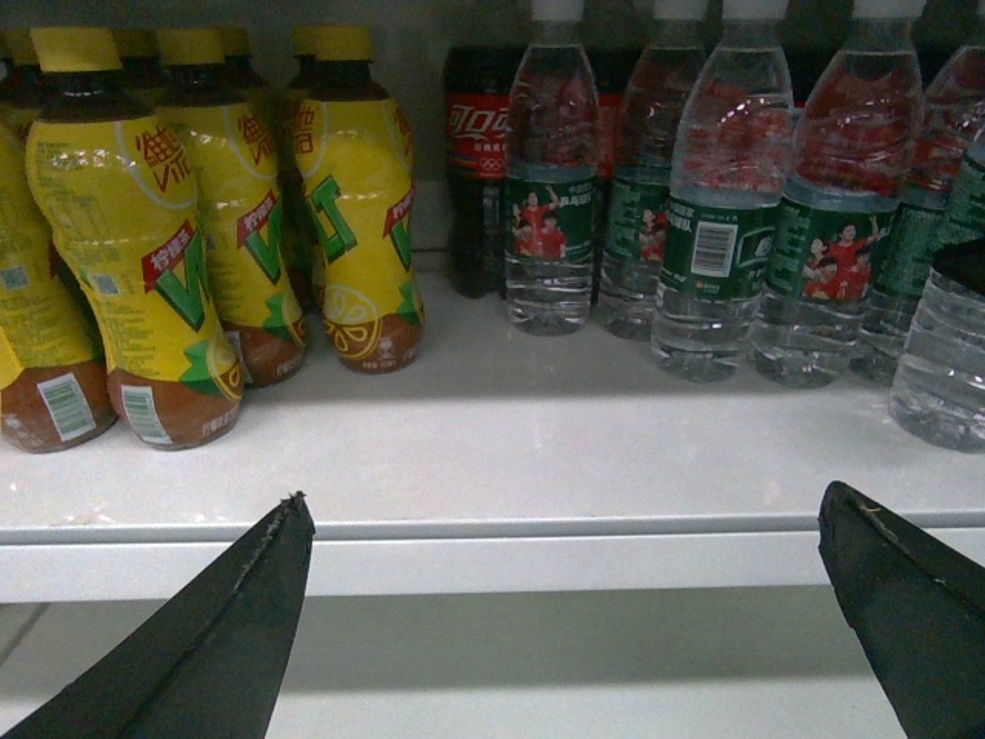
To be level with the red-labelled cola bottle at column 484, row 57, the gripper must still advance 16.3 inches.
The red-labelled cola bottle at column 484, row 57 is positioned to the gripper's left.
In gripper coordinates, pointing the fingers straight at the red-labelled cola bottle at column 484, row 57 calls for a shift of 0.9 inches left and 2.0 inches up.
